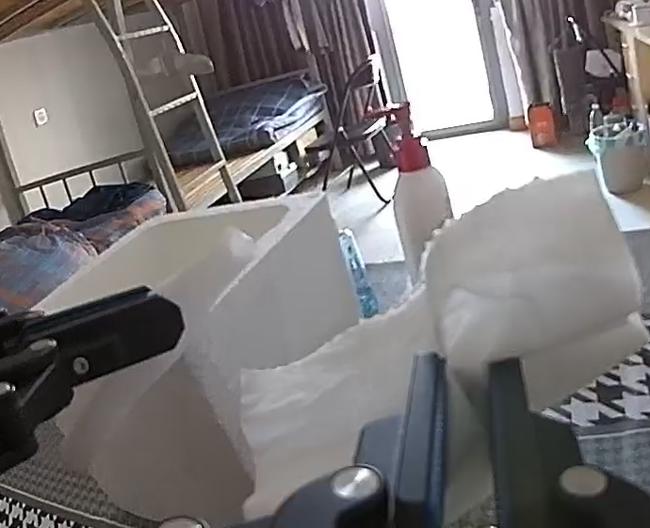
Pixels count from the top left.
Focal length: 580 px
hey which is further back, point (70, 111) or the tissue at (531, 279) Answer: Point (70, 111)
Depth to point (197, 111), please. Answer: About 7.4 feet
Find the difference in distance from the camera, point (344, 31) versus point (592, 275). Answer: About 11.9 feet
